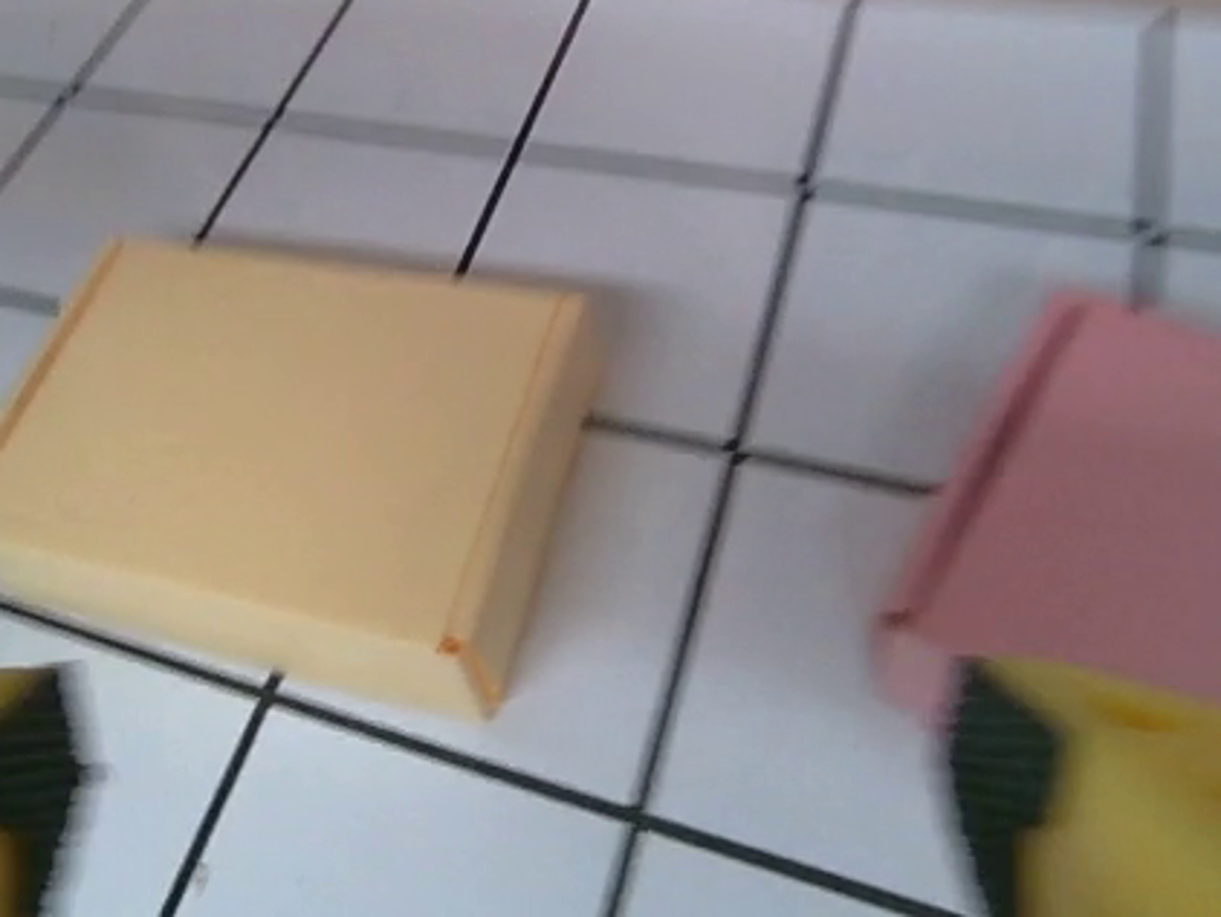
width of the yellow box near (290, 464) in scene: 11 cm
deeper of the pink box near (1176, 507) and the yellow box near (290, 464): the yellow box
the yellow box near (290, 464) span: 15 cm
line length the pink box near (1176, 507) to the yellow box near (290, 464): 20 cm
